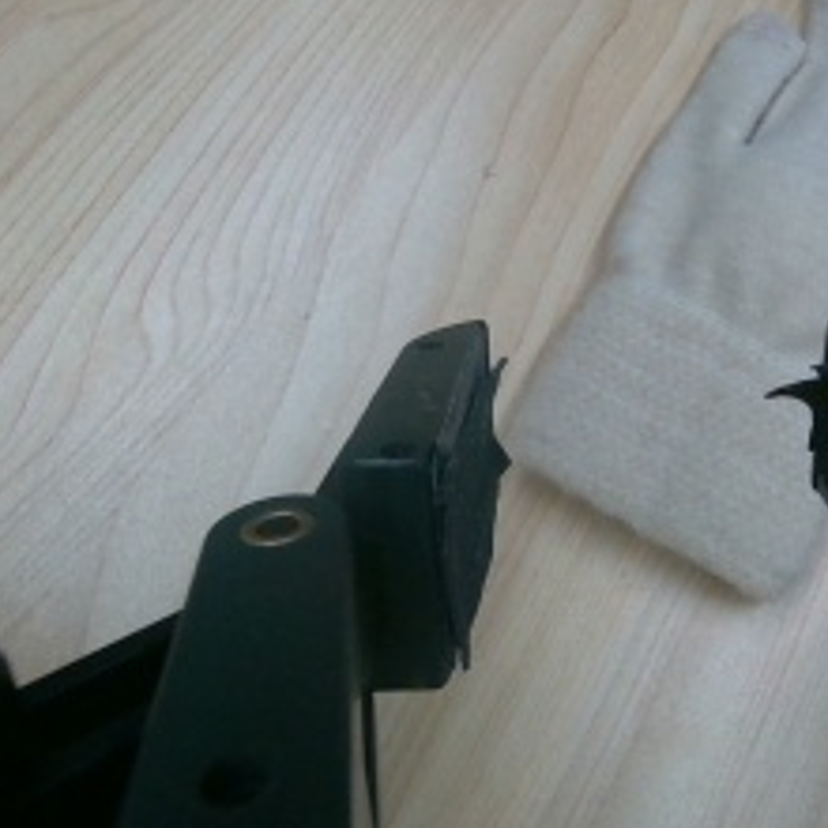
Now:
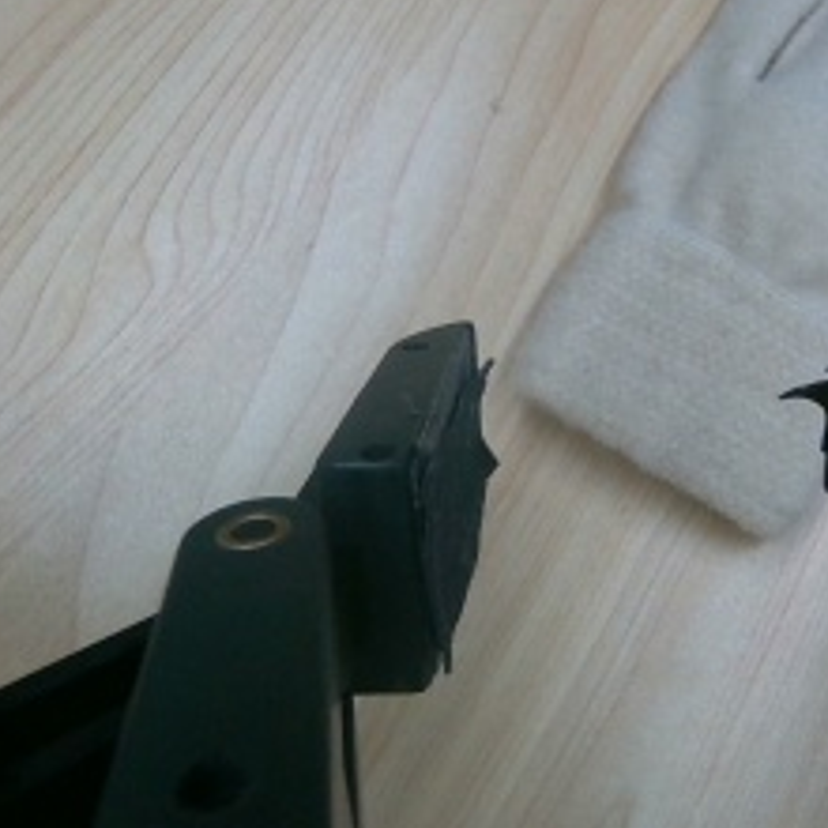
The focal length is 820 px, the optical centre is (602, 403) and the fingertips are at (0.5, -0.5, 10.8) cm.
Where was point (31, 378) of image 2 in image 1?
[30, 457]
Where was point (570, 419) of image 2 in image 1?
[568, 487]
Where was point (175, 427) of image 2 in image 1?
[174, 503]
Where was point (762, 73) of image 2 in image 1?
[748, 136]
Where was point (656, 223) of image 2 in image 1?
[649, 289]
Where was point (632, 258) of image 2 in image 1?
[626, 324]
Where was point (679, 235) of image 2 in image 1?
[671, 300]
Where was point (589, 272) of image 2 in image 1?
[583, 339]
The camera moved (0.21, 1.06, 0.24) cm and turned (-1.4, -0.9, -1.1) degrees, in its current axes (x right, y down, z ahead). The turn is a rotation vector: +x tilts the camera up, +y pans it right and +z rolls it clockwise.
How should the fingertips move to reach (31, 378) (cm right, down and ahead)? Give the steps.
In image 1: (30, 457)
Lens distortion: small
Corrected for the turn = (30, 457) rotated by (1.4, 0.9, 1.1) degrees = (49, 426)
Shift in y = 426 − 378 = 48 px
Pixels from centre = 426 − 403 = 23 px
Depth = (focal length × move down − pixels from centre × move ahead) ÷ shift = (820 × 1.06 − 23 × 0.24) ÷ 48 = (869.2 − 5.52) ÷ 48 = 863.68 ÷ 48 = 18.0 cm
Right of the camera ≈ -12.7 cm
Down from the camera ≈ -0.6 cm
Offset = (right, down, depth) − fingertips = (-12.7, -0.6, 18.0) − (0.5, -0.5, 10.8) = (-13.2, -0.1, 7.2) cm
Between the fingers? no
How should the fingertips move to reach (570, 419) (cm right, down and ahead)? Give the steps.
In image 1: (568, 487)
Lens distortion: small
Corrected for the turn = (568, 487) rotated by (1.4, 0.9, 1.1) degrees = (580, 466)
Shift in y = 466 − 419 = 47 px
Pixels from centre = 466 − 403 = 63 px
Depth = (focal length × move down − pixels from centre × move ahead) ÷ shift = (820 × 1.06 − 63 × 0.24) ÷ 47 = (869.2 − 15.12) ÷ 47 = 854.08 ÷ 47 = 18.2 cm
Right of the camera = (x − centre x) × depth ÷ focal length = (570 − 602) × 18.2 ÷ 820 = -0.7 cm
Down from the camera = (y − centre y) × depth ÷ focal length = (419 − 403) × 18.2 ÷ 820 = 0.4 cm
Offset = (right, down, depth) − fingertips = (-0.7, 0.4, 18.2) − (0.5, -0.5, 10.8) = (-1.2, 0.9, 7.4) cm
Between the fingers? no
